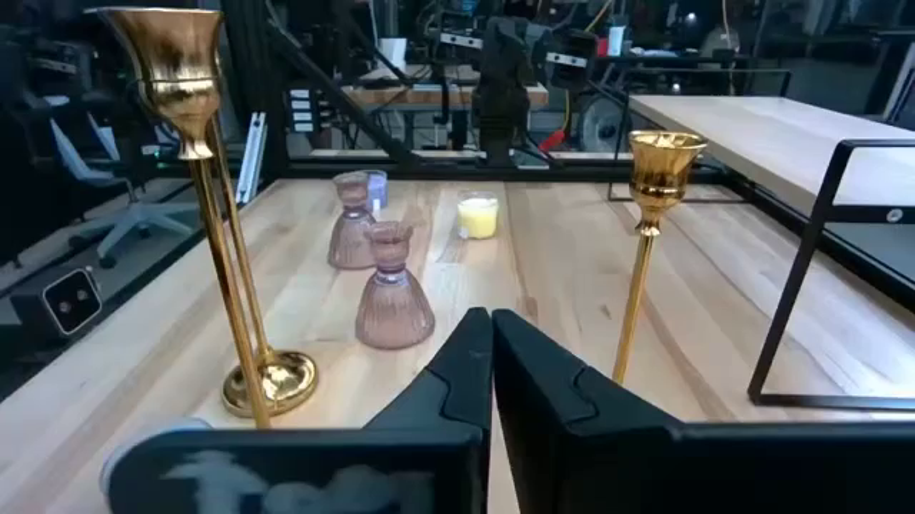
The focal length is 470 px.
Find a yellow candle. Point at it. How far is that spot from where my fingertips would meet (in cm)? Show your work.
Where the fingertips would meet: pixel (500, 333), depth ≈ 10.9 cm
Yellow candle: pixel (478, 206), depth ≈ 54.7 cm
Ahead = object depth − fingertip depth = 54.7 − 10.9 = 43.8 cm
Right of the fingertips ≈ 1.7 cm
Down from the fingertips ≈ -7.5 cm
Total distance = √(ahead² + right² + down²) = √(43.8² + 1.7² + (-7.5)²) = 44.5 cm
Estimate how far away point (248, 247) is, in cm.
53.7
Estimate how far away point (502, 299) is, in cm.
44.1
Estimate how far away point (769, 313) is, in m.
0.419
